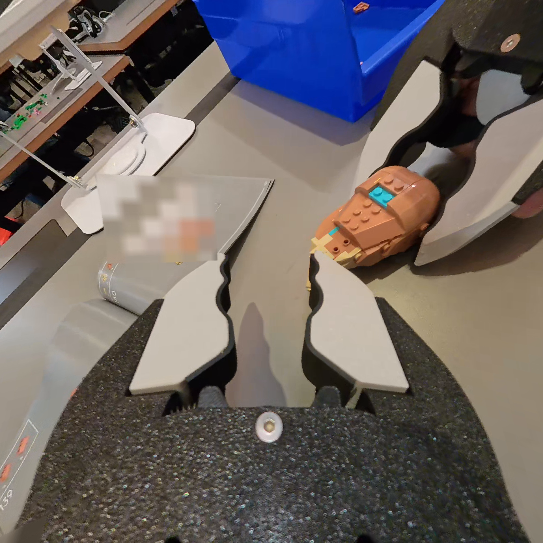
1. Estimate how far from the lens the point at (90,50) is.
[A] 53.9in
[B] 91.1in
A
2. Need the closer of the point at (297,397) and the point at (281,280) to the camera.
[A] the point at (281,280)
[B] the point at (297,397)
B
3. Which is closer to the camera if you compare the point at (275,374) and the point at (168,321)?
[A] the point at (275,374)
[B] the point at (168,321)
B
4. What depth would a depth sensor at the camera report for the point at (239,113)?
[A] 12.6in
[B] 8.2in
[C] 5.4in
A
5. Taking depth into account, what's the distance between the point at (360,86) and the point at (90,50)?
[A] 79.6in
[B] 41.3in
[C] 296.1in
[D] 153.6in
A
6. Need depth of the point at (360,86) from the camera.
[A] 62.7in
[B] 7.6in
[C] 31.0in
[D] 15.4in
B
